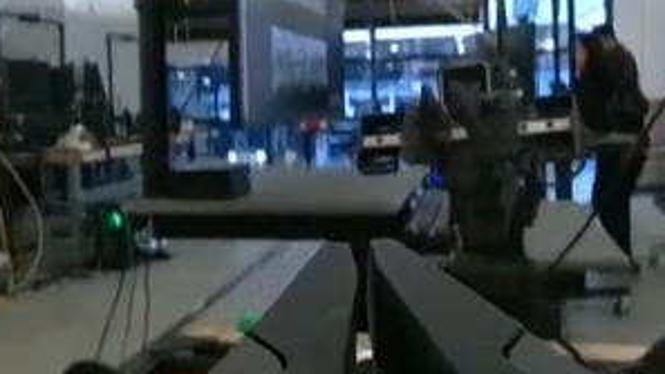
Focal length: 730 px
- Range to pixel (507, 90)?
- 591 mm
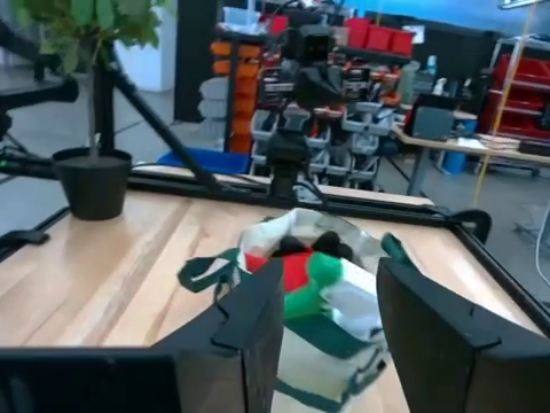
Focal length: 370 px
- Range to pixel (337, 357)?
- 238 mm
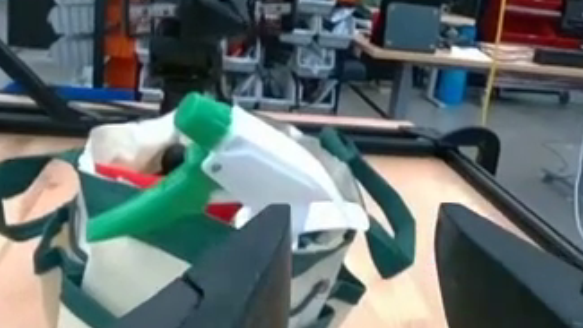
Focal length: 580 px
- Range to pixel (429, 327)?
- 436 mm
